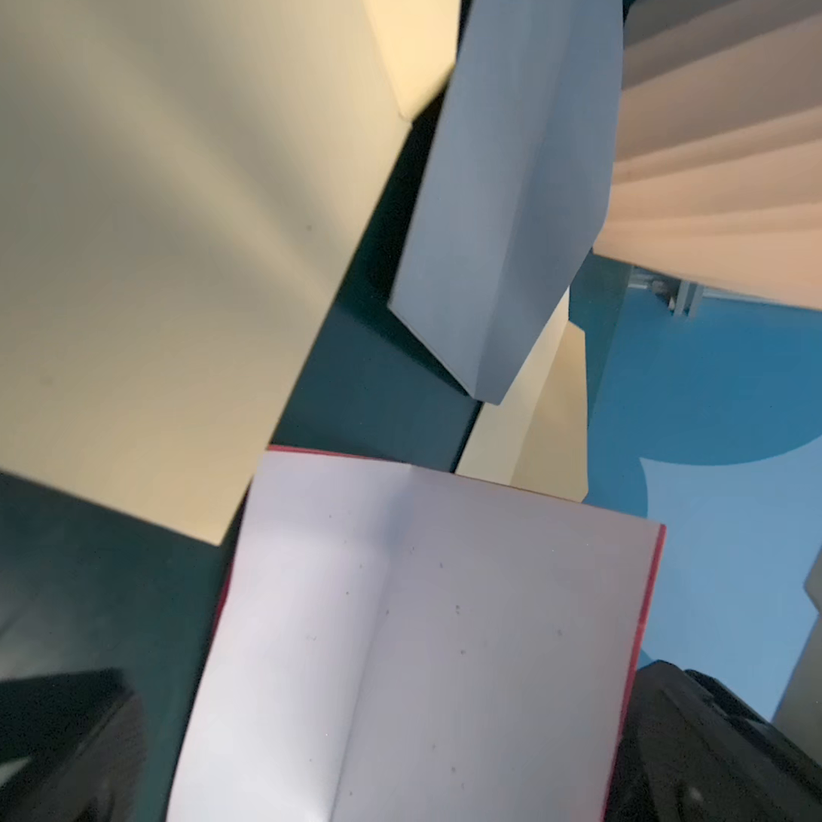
Align with the paper at (353, 631): left or right? Format: JSON
Answer: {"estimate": "left"}
find the forward offset of the paper at (353, 631) from the fingertips along the gripper's axis
Report lengths in cm. Format: JSON
Answer: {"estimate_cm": 5.1}
